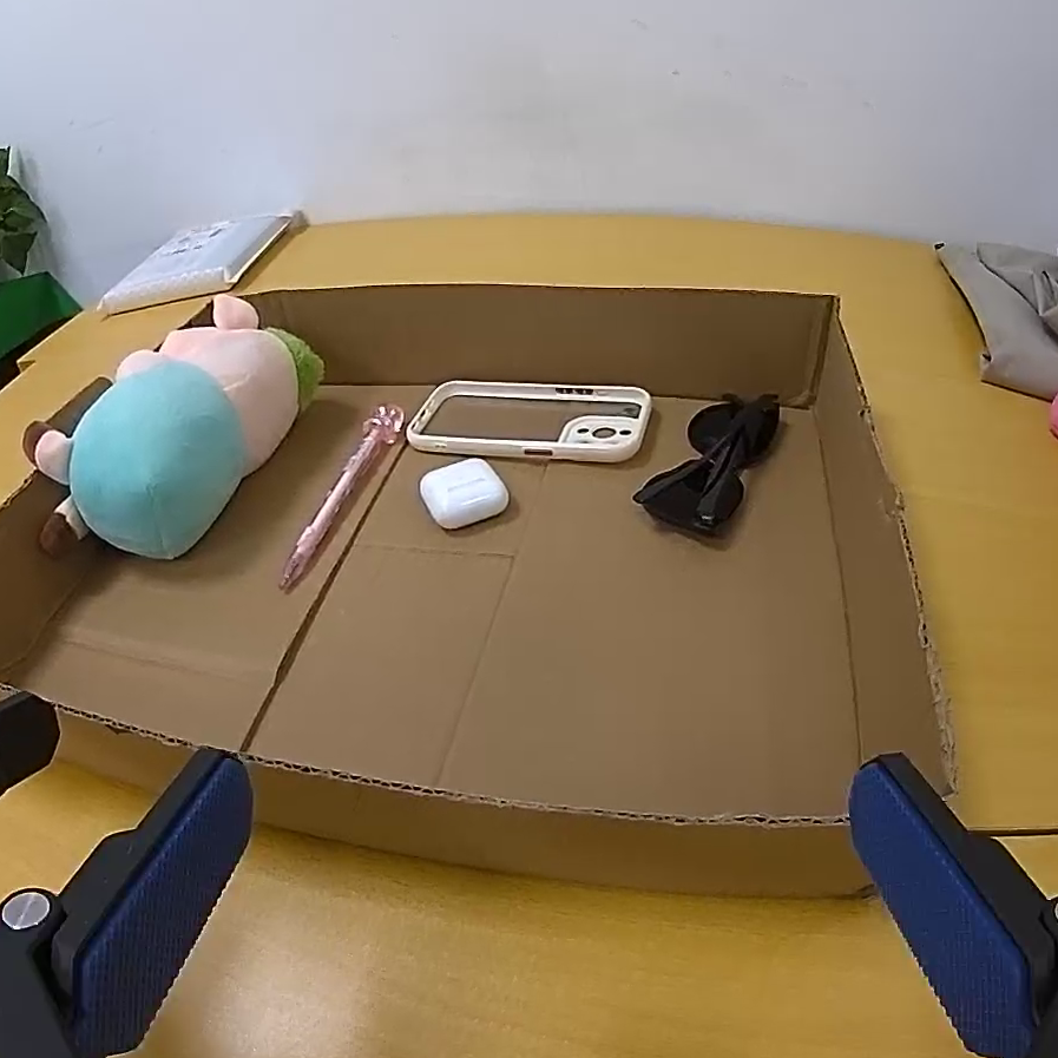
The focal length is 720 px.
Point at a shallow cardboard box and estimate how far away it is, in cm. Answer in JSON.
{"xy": [886, 558], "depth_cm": 26.5}
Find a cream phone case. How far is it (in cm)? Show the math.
Location: (532, 419)
Edge pixels: (412, 417), (648, 426)
Size in pixels = sqrt((648 - 412)**2 + (426 - 417)**2) = 236 px
True size ~ 15.4 cm
Depth = focal length * true size / size in pixels = 720 * 15.4 / 236 = 47.0 cm
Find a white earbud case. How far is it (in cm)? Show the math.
Location: (464, 493)
Edge pixels: (425, 508), (501, 480)
Size in pixels = sqrt((501 - 425)**2 + (508 - 480)**2) = 81 px
True size ~ 4.4 cm
Depth = focal length * true size / size in pixels = 720 * 4.4 / 81 = 39.1 cm
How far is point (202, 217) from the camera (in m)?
0.919
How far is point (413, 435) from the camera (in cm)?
44.4
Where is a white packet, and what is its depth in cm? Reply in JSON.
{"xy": [202, 257], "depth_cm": 75.5}
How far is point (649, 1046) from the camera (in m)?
0.192
